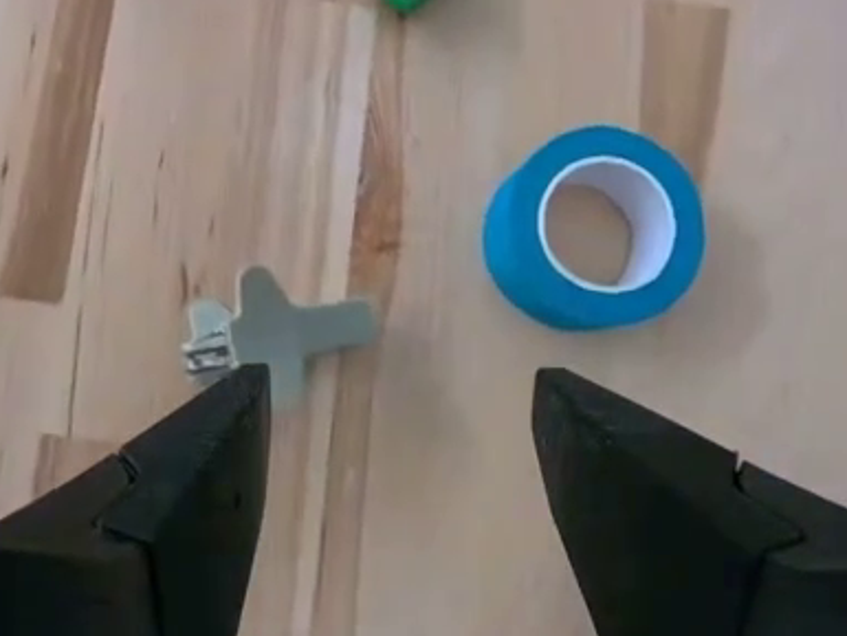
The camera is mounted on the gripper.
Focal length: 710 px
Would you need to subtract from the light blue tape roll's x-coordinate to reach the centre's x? yes
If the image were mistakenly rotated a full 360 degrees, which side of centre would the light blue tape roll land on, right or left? right
